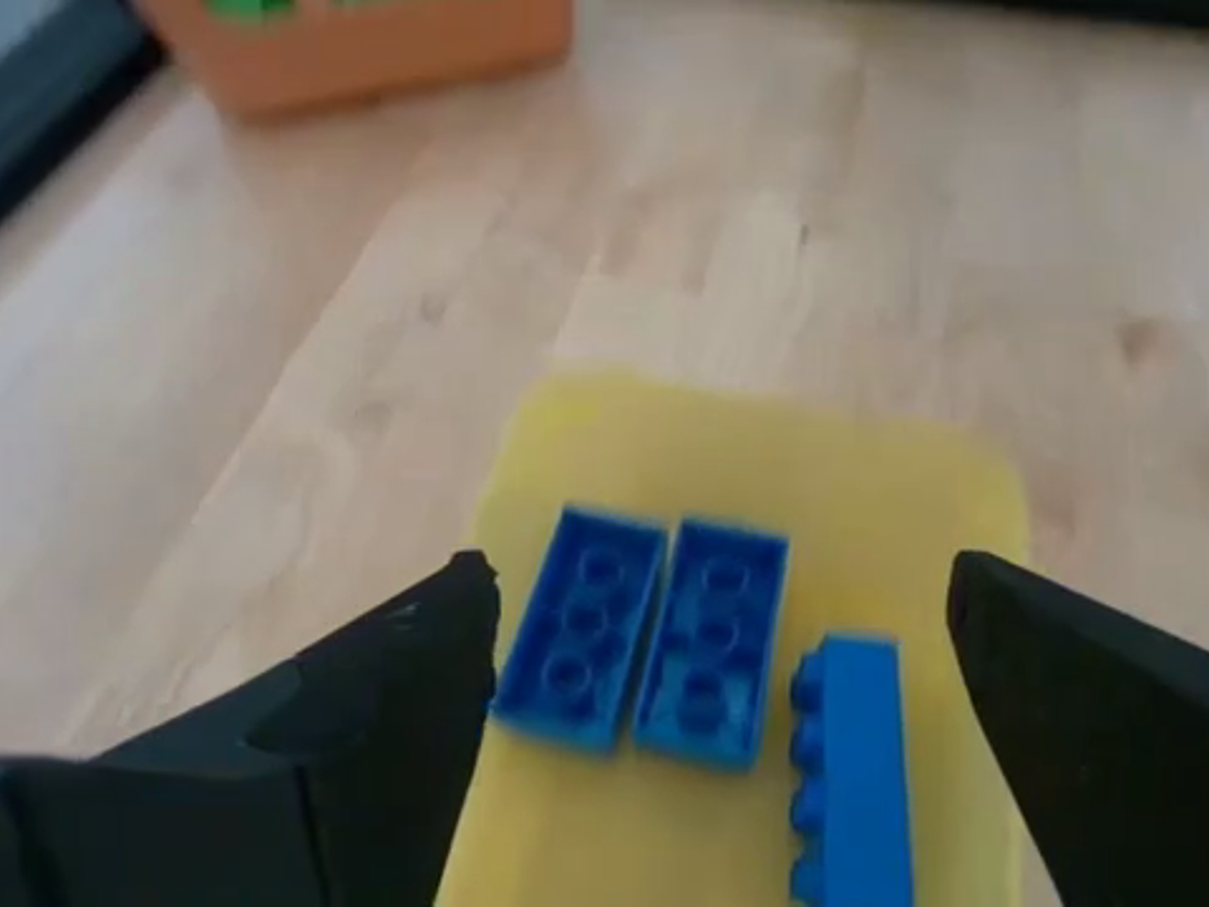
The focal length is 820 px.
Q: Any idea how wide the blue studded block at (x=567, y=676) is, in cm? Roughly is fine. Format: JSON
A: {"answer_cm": 3}
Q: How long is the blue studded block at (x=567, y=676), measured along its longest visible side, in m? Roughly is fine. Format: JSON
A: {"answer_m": 0.06}
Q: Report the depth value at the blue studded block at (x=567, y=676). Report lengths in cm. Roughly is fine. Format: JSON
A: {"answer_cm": 21}
